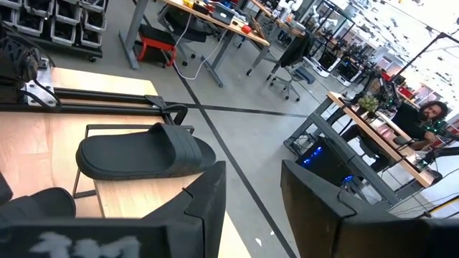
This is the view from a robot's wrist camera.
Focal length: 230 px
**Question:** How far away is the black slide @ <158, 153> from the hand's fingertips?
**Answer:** 12.6 inches

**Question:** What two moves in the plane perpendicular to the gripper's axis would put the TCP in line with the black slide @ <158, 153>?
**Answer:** left 5.3 inches and down 4.8 inches

